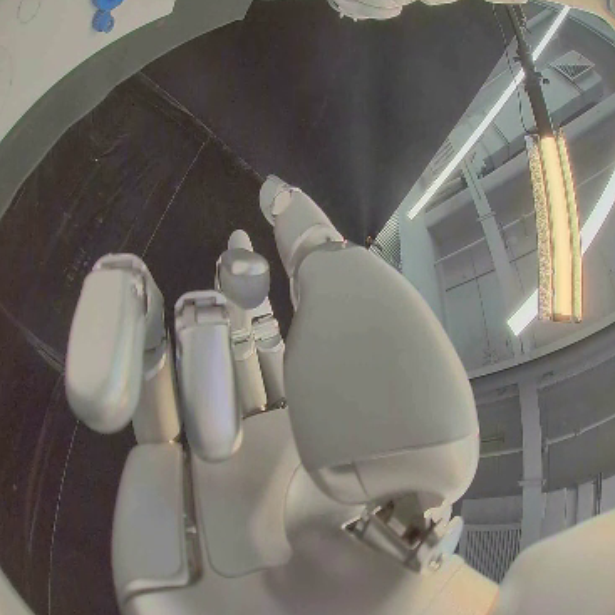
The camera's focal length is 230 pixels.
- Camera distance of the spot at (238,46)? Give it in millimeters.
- Roughly 519 millimeters
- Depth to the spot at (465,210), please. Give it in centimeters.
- Roughly 228.7 centimeters
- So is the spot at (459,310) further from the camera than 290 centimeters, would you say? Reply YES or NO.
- NO
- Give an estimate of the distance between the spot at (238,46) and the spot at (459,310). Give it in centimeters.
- Roughly 270.4 centimeters
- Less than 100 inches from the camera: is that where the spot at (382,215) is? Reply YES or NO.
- YES
